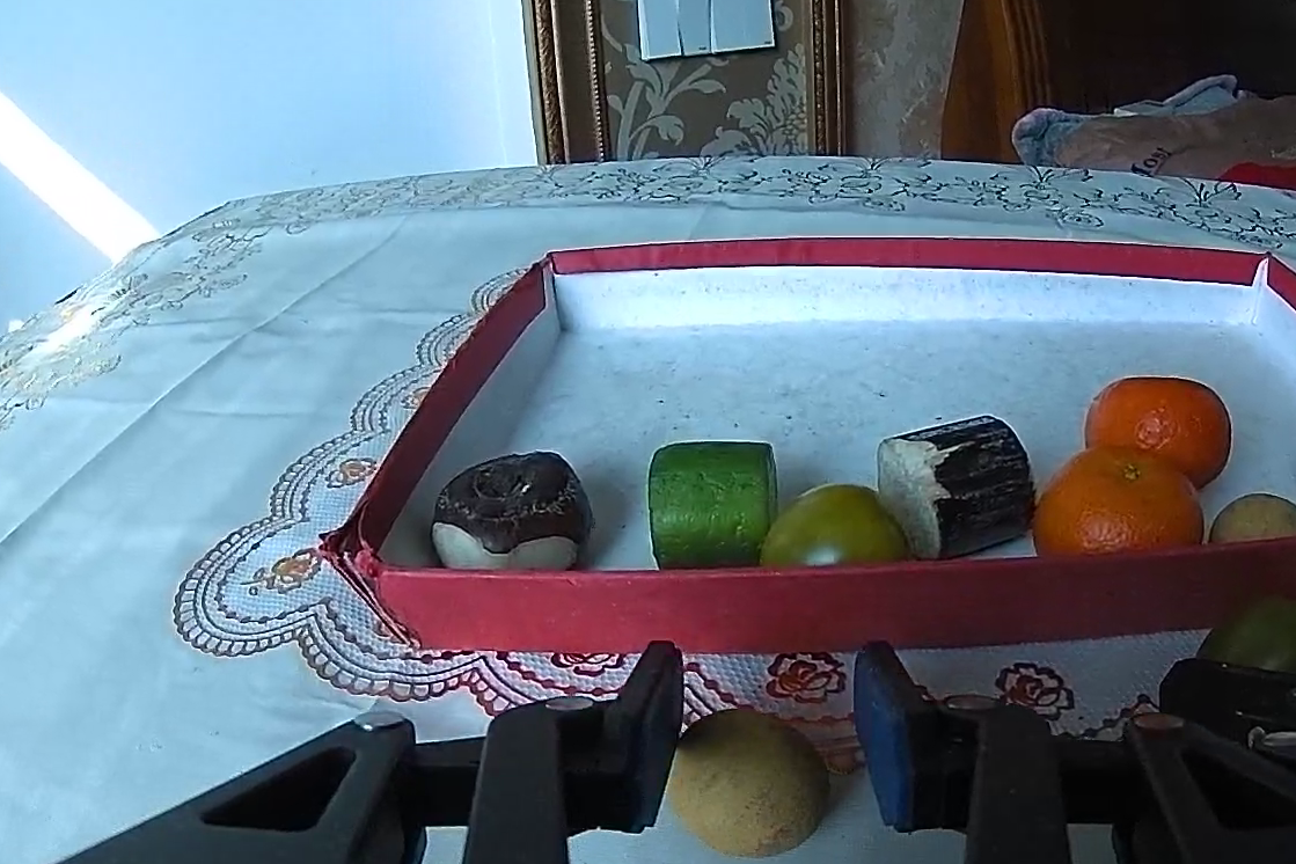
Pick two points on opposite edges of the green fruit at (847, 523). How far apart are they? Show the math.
Real span ≈ 2.9 cm
Edges: (770, 527), (896, 521)
Span in the image = √((896 - 770)² + (527 - 521)²) = 126 px
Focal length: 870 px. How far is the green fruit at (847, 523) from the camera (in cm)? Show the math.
Depth = focal length × real span / span in the image = 870 × 2.9 / 126 = 20.0 cm
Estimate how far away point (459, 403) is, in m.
0.263
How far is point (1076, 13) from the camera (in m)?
1.141
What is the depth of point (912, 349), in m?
0.329
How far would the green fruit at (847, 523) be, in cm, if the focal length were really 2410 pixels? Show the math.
Depth = focal length × real span / span in the image = 2410 × 2.9 / 126 = 55.5 cm
